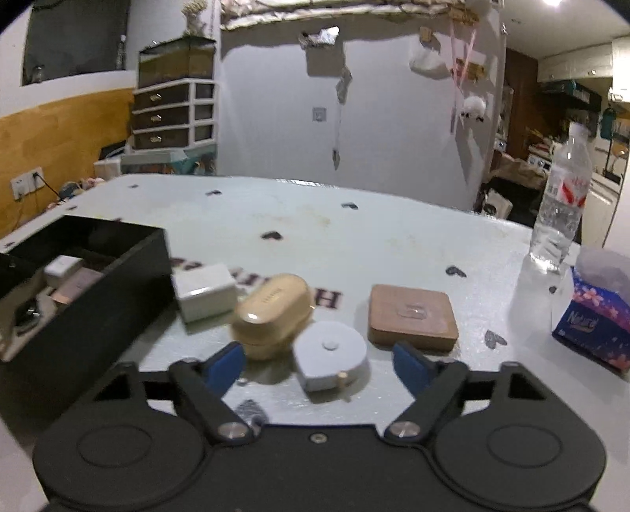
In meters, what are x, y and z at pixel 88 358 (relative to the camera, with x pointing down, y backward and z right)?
(0.060, -0.151, -0.164)

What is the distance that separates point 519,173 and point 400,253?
0.840 meters

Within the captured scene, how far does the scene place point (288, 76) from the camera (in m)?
0.962

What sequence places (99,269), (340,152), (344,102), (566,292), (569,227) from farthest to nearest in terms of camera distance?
(340,152)
(344,102)
(569,227)
(99,269)
(566,292)

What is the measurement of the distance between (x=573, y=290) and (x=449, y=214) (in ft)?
1.030

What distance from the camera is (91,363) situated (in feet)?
0.506

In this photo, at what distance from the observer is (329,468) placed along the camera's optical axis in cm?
4.5

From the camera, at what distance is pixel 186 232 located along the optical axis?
0.370 meters

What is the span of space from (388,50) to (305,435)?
116.3 centimetres

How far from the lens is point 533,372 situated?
0.634ft

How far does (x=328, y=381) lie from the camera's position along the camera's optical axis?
0.179m

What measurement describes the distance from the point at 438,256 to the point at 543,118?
10.825 feet

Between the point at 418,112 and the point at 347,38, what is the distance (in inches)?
15.49

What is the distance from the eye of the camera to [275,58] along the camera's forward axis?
0.929m

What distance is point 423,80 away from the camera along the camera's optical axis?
847mm

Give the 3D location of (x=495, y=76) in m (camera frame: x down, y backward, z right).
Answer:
(-0.720, -0.752, 0.633)

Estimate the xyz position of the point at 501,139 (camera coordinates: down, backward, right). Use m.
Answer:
(-1.458, -2.532, 1.953)

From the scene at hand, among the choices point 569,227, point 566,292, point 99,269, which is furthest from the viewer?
point 569,227

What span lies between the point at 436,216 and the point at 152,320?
454mm

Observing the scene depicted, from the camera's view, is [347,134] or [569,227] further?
[347,134]

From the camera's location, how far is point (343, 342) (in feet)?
0.664

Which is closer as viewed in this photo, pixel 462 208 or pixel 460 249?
pixel 460 249

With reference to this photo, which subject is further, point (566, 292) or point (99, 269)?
point (99, 269)
